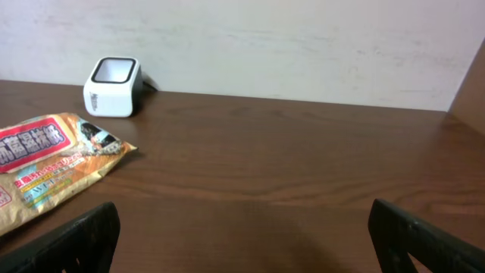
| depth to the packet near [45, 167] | 283 millimetres. |
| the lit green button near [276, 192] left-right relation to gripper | Not in frame. |
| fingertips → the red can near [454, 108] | Not in the image. |
